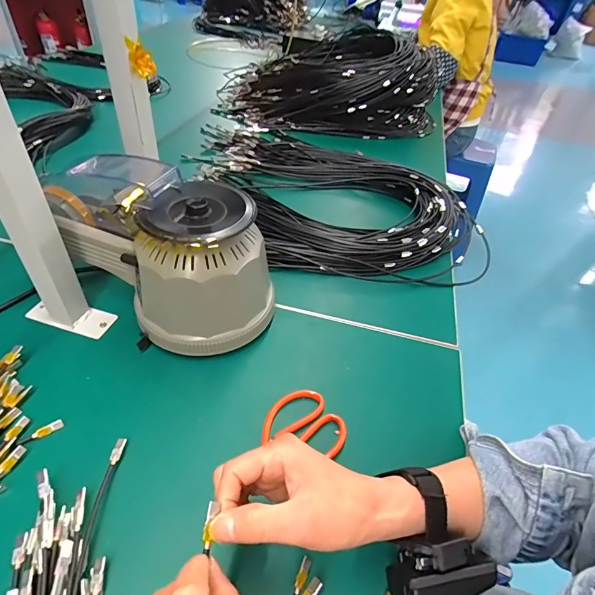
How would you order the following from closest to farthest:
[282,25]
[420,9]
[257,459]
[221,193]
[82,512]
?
[257,459], [82,512], [221,193], [420,9], [282,25]

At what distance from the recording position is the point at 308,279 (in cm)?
54.8

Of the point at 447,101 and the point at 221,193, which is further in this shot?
the point at 447,101

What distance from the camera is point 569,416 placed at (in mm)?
1730

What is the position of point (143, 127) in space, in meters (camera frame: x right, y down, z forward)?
(-0.190, -0.211, 0.480)

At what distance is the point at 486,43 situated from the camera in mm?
1267

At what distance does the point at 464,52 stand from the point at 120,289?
1.376 meters

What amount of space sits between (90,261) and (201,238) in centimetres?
18.0

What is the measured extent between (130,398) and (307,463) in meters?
0.220

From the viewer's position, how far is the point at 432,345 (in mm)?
476

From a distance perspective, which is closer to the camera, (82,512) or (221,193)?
(82,512)

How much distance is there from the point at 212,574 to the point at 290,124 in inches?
37.51

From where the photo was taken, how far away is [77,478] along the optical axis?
0.326 meters

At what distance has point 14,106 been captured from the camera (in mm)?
926

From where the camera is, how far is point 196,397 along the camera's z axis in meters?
0.398

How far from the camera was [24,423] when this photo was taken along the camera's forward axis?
35.4cm

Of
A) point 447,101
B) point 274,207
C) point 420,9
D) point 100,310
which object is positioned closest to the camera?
point 100,310

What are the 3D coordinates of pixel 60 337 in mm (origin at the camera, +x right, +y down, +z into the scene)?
(-267, 45, 438)

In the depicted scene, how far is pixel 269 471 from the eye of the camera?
25.1 centimetres

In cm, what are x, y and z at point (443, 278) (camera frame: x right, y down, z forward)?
(21.2, -2.8, 56.6)

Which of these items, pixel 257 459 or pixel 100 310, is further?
pixel 100 310

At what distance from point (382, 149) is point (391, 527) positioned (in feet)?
2.982

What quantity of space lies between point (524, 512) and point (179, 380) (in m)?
0.324
